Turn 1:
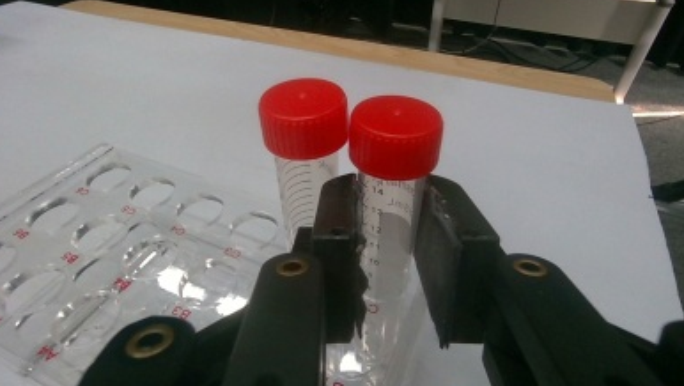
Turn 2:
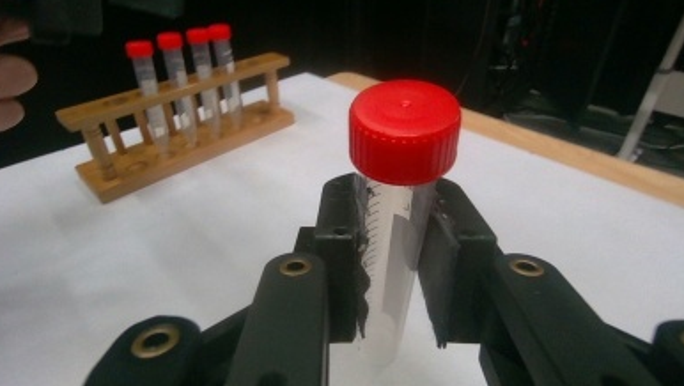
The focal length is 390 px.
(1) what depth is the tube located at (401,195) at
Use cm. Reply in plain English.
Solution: Along the camera's viewing axis, the tube located at (401,195) is 6.5 centimeters out.
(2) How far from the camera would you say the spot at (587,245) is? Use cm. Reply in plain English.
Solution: From the lens, the spot at (587,245) is about 31.1 centimeters away.
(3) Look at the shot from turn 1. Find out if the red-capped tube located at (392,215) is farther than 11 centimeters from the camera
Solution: Nope.
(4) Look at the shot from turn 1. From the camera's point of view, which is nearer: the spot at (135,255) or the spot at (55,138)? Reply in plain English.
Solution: Of the spot at (135,255) and the spot at (55,138), nearest the camera position is the spot at (135,255).
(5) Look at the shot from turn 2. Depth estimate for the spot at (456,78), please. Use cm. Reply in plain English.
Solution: The spot at (456,78) has a depth from the camera of 154.6 centimeters.
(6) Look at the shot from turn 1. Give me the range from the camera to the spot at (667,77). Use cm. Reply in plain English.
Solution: The distance from the camera to the spot at (667,77) is 164.6 centimeters.
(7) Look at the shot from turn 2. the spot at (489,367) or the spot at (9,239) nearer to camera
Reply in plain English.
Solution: Of the spot at (9,239) and the spot at (489,367), the one nearer the lens is the spot at (489,367).
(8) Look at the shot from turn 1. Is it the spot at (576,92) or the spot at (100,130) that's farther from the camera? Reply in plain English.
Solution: As for the spot at (576,92) and the spot at (100,130), the farther away is the spot at (576,92).
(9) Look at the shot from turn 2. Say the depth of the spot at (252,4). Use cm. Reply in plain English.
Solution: The estimated depth of the spot at (252,4) from the camera is 127.2 centimeters.
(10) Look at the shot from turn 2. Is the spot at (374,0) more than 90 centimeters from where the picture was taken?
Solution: Yep.
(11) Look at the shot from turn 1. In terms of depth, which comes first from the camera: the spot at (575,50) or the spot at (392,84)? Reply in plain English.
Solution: Of the spot at (392,84) and the spot at (575,50), the one nearer the lens is the spot at (392,84).
